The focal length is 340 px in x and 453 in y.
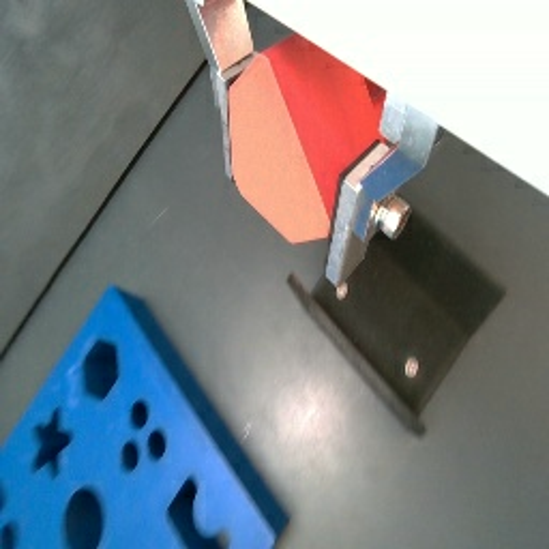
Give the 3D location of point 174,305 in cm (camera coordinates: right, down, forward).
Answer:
(-10.0, 2.3, 36.1)

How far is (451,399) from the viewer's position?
27.3cm

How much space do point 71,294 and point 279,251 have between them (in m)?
0.259

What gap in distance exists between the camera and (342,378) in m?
0.300

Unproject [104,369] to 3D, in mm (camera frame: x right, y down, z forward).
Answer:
(-168, 72, 342)

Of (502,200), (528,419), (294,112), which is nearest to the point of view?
(294,112)

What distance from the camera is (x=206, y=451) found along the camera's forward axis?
26.9cm

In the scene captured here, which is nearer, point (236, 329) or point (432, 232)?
point (432, 232)

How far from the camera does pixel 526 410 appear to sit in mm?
258

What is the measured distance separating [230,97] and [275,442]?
0.777 feet

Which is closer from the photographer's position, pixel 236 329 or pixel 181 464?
pixel 181 464

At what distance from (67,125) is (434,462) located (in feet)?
1.467

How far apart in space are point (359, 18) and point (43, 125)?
0.408m

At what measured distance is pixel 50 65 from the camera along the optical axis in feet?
1.178

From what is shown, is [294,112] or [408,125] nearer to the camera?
[408,125]

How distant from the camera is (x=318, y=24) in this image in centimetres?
8.2

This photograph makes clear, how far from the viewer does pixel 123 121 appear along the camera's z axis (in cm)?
39.5

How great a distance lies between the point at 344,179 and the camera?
11.0 centimetres

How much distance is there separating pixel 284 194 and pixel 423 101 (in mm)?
70

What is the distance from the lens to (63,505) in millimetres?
294

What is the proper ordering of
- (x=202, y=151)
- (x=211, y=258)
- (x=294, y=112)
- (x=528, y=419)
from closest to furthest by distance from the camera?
1. (x=294, y=112)
2. (x=528, y=419)
3. (x=211, y=258)
4. (x=202, y=151)

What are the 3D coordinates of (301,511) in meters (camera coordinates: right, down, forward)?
(0.029, 0.152, 0.287)

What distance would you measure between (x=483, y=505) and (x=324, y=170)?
9.89 inches
